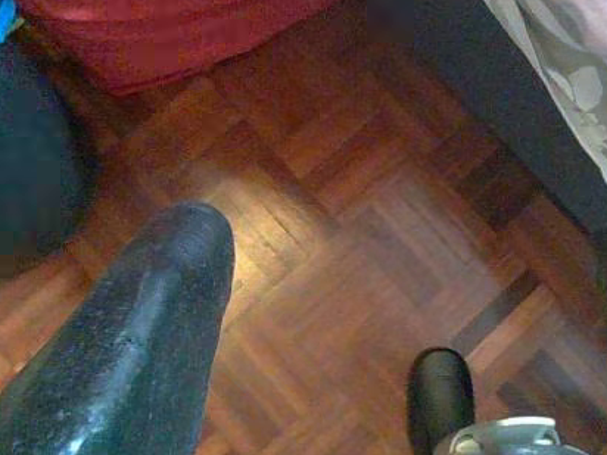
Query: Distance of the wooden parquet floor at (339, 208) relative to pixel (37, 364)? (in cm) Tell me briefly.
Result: Best guess: 63.6 centimetres.
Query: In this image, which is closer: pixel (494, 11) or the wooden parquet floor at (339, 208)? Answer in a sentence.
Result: Pretty sure it's pixel (494, 11).
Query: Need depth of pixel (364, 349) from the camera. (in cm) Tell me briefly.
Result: Depth: 67.1 centimetres.
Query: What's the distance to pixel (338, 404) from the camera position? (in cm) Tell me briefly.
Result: Roughly 66.6 centimetres from the viewpoint.
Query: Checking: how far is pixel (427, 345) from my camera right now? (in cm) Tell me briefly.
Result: Estimated at 66.5 centimetres.
